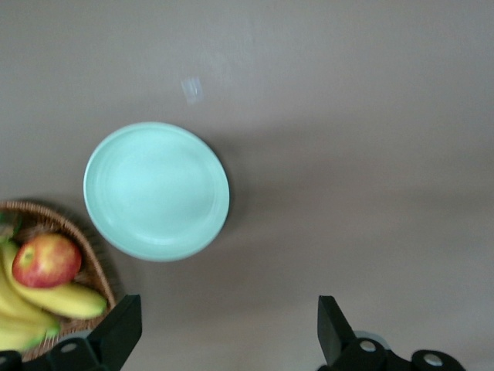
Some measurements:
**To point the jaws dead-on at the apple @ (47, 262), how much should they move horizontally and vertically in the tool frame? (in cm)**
25 centimeters left / 5 centimeters down.

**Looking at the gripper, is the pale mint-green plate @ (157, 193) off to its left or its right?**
Left.

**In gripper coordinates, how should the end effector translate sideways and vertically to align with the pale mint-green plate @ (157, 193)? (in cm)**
12 centimeters left / 3 centimeters up.

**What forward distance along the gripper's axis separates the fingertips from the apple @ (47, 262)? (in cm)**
~22 centimeters.

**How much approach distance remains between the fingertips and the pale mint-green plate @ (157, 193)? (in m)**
~0.27 meters.

